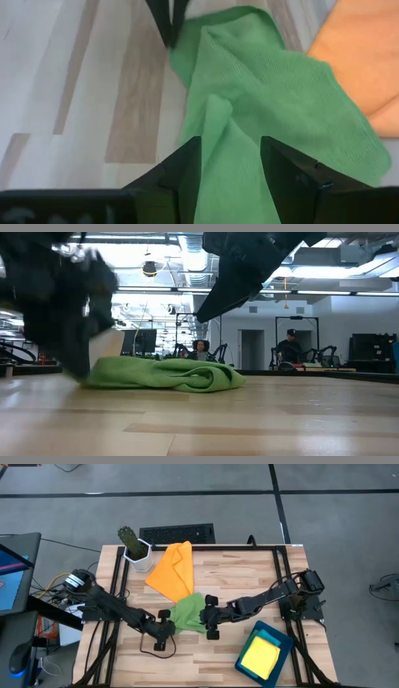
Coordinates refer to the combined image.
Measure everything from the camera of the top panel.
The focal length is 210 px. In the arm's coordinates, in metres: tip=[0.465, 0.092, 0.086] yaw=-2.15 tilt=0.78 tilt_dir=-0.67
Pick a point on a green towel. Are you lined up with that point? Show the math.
Green towel: pixel (262, 99)
Where the gripper would land, going straight down: (213, 168)
Offset right in the image ≈ 0.050 m
Offset up in the image ≈ 0.068 m
Image right, in the arm's axes = (cos(yaw), sin(yaw)) = (cos(-2.15), sin(-2.15)) = (-0.547, -0.837)
Image up, in the arm's axes = (-sin(yaw), cos(yaw)) = (0.837, -0.547)
Move = offset right · image right + offset up · image up = 0.050 · (-0.547, -0.837) + 0.068 · (0.837, -0.547) = (0.030, -0.079) m
Target = tip + move = (0.465, 0.092) + (0.030, -0.079) = (0.495, 0.013) m
Length of the move = √(0.030² + (-0.079)²) = 0.085 m
Lined up (within 0.02 m)? 0.085 ≥ 0.02, so no
